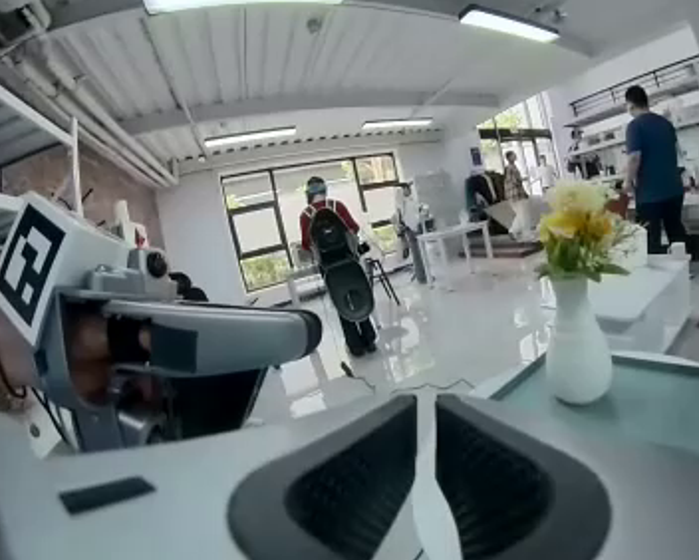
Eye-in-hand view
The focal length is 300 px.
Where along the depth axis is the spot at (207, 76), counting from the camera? 264.3 centimetres.
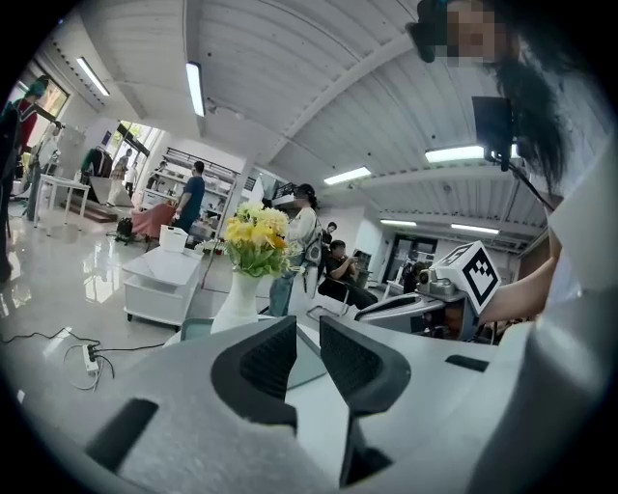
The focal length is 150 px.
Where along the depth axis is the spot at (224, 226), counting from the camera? 321.1 centimetres.
